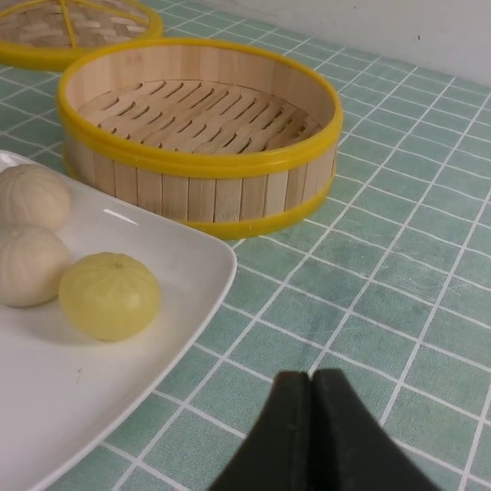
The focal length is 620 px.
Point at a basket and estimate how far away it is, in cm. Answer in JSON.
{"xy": [202, 120], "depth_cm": 54.4}
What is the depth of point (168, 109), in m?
0.550
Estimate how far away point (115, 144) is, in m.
0.417
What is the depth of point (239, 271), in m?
0.426
